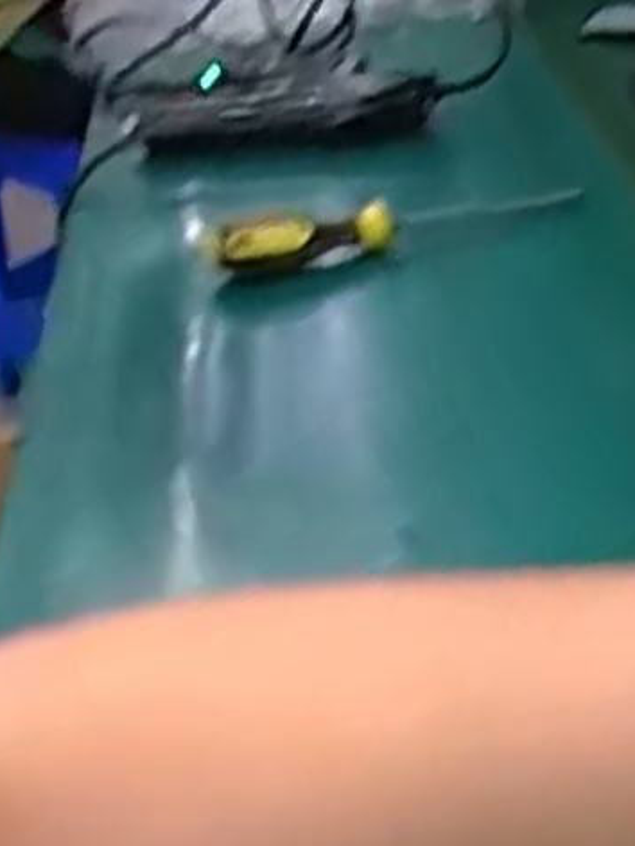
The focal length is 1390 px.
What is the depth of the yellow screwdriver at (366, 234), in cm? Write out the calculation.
Opposite edges: (198, 251), (578, 198)
True span parallel to the image plane ≈ 21.7 cm
Span in pixels = √((578 − 198)² + (251 − 198)²) = 384 px
Distance = focal length × true span ÷ span in pixels = 1390 × 21.7 ÷ 384 = 78.5 cm
